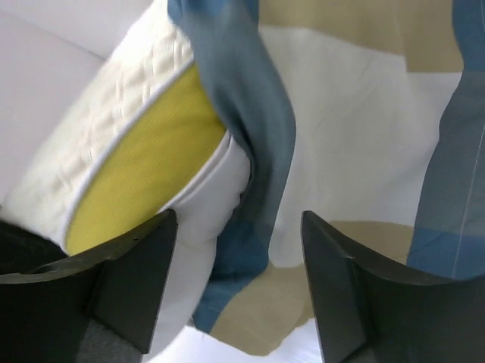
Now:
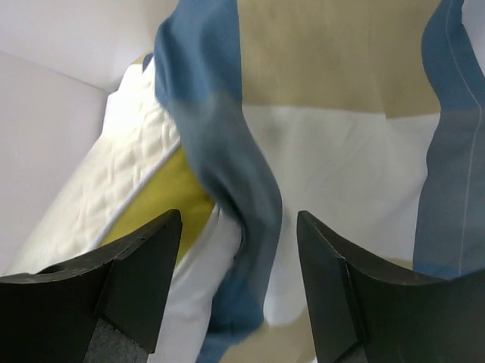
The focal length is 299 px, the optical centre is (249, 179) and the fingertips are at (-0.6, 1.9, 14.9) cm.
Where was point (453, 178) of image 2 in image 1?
[461, 146]
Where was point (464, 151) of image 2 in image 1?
[479, 118]
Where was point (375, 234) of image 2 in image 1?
[382, 192]
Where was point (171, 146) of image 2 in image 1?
[183, 63]
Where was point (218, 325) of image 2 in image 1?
[221, 274]
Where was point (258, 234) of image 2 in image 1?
[268, 171]
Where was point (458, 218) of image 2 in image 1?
[464, 186]
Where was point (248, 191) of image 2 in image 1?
[262, 119]
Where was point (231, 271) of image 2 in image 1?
[238, 212]
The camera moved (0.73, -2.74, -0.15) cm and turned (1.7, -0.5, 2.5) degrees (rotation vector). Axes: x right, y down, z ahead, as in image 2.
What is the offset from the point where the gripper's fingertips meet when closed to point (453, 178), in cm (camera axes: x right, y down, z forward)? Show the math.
In image 1: (461, 146)
Lens distortion: small
With the camera's turn undone = (461, 146) rotated by (-1.7, 0.5, -2.5) degrees = (463, 145)
Parallax in y = 145 - 178 = -33 px
Pixels from centre = 145 - 179 = -34 px
Depth = (focal length × move down - pixels from centre × move ahead) / parallax = (299 × (-2.74) - (-34) × (-0.15)) / (-33) = (-819.26 - 5.1) / (-33) = -824.36 / (-33) = 25.0 cm
Right of the camera ≈ 17.4 cm
Down from the camera ≈ 0.0 cm
From the fingertips = (right, down, depth) - fingertips = (17.4, 0.0, 25.0) - (-0.6, 1.9, 14.9) = (18.0, -1.9, 10.1) cm
Between the fingers? no
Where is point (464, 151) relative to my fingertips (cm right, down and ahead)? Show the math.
In image 1: (479, 118)
Lens distortion: small
With the camera's turn undone = (479, 118) rotated by (-1.7, 0.5, -2.5) degrees = (479, 117)
Parallax in y = 117 - 151 = -34 px
Pixels from centre = 117 - 179 = -62 px
Depth = (focal length × move down - pixels from centre × move ahead) / parallax = (299 × (-2.74) - (-62) × (-0.15)) / (-34) = (-819.26 - 9.3) / (-34) = -828.56 / (-34) = 24.4 cm
Right of the camera ≈ 17.9 cm
Down from the camera ≈ -2.3 cm
From the fingertips = (right, down, depth) - fingertips = (17.9, -2.3, 24.4) - (-0.6, 1.9, 14.9) = (18.5, -4.2, 9.5) cm
Between the fingers? no
